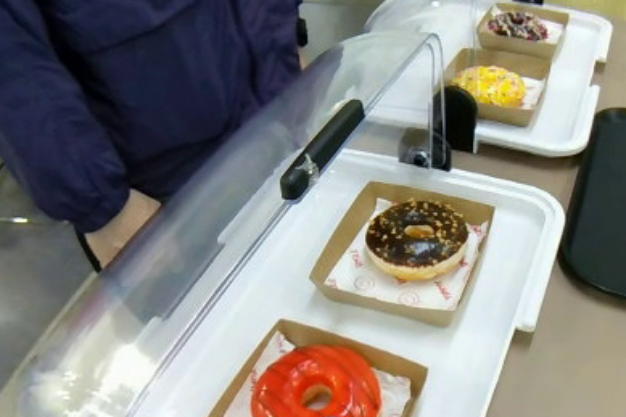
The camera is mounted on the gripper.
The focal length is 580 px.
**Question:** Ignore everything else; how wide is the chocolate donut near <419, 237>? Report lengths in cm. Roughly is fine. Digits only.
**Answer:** 9

